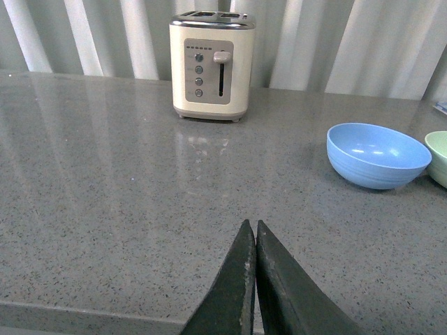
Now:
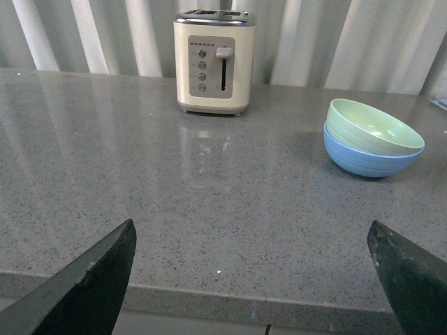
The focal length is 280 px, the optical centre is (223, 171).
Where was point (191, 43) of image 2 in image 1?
[187, 47]
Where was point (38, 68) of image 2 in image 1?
[30, 70]
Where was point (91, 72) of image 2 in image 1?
[85, 74]
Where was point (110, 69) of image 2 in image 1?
[104, 71]
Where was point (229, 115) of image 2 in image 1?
[227, 121]
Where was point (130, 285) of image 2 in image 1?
[116, 315]
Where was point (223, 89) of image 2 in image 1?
[220, 95]
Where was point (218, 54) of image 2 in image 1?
[215, 58]
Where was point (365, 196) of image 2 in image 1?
[370, 211]
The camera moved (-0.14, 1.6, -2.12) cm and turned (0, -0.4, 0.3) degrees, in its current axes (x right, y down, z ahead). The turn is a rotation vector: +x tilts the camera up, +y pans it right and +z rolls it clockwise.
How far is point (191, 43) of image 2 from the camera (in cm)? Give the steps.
Match in image 1: (187, 47)
Lens distortion: small
With the camera's turn undone = (187, 47) rotated by (0, 0.4, -0.3) degrees = (188, 47)
Shift in y = 47 − 43 = 4 px, too small to triangulate
Estimated depth ≈ 48.9 cm
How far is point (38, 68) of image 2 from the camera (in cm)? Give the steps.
Match in image 1: (30, 70)
Lens distortion: small
With the camera's turn undone = (30, 70) rotated by (0, 0.4, -0.3) degrees = (32, 71)
Shift in x = 32 − 38 = -6 px, too small to triangulate
Estimated depth ≈ 83.7 cm
